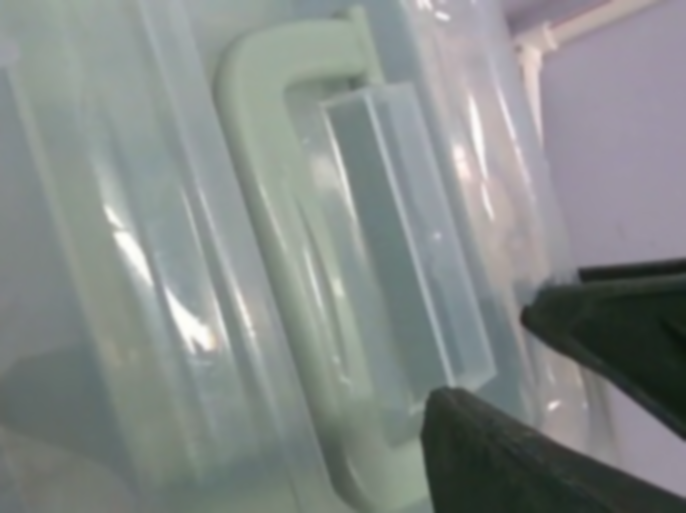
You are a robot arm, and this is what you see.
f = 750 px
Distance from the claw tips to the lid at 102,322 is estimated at three centimetres.
